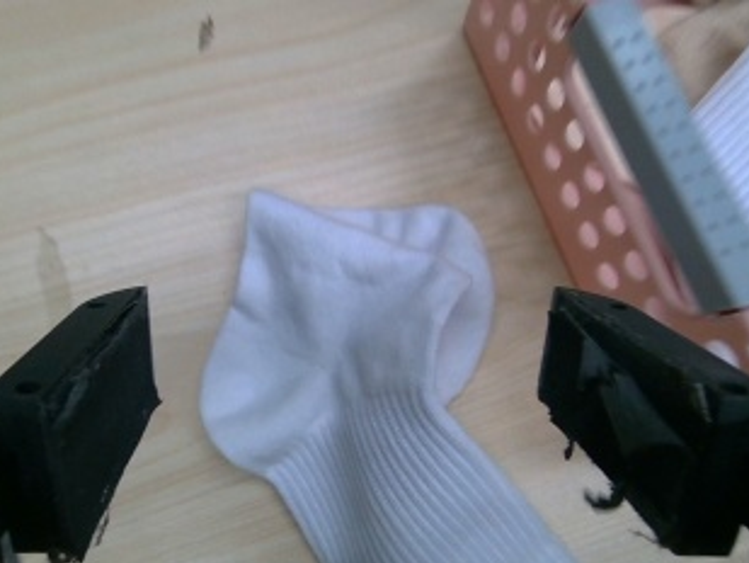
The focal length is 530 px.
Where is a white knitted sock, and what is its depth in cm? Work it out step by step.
Position in the image: (350, 338)
Edges: (219, 447), (472, 370)
Span in pixels = sqrt((472 - 219)^2 + (447 - 370)^2) = 264 px
True span: about 9.3 cm
Distance = focal length * true span / span in pixels = 530 * 9.3 / 264 = 18.7 cm
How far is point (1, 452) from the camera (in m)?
0.065
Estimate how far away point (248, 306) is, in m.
0.188
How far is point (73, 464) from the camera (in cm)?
7.0
